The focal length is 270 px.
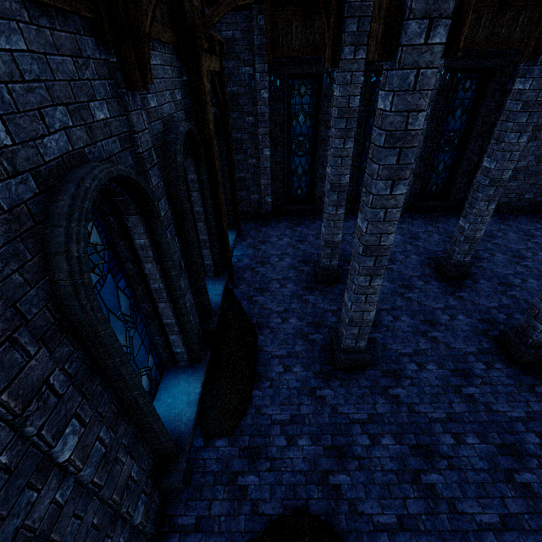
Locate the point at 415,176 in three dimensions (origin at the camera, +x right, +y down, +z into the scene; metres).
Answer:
(6.20, -4.06, 11.64)

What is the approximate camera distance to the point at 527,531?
3.88 m

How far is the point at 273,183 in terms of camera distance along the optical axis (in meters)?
11.8

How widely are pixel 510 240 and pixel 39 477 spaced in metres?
14.1

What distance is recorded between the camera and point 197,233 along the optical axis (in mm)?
7180

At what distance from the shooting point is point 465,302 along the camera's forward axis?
7.71 metres

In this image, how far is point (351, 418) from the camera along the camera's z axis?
5207mm

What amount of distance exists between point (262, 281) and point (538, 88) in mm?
7819

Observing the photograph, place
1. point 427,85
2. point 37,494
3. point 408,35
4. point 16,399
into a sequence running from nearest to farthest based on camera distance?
1. point 16,399
2. point 37,494
3. point 408,35
4. point 427,85

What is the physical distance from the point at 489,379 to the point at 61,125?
322 inches

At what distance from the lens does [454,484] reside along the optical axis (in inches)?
171

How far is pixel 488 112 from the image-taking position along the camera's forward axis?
10.2 m

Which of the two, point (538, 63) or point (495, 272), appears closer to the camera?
point (538, 63)

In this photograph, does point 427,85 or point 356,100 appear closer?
point 427,85

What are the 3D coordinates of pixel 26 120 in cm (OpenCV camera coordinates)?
(-183, -113, 203)

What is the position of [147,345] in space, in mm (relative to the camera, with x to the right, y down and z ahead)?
(-2131, 1282, 4688)

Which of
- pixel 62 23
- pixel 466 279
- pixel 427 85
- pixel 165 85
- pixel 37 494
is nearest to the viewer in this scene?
pixel 37 494

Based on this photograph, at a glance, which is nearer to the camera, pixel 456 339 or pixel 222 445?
pixel 222 445

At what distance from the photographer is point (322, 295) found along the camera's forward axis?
321 inches

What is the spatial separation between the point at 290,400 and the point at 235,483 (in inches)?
66.2

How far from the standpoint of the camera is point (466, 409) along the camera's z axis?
208 inches

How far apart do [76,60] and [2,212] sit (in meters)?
1.75

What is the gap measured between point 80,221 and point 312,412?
505cm
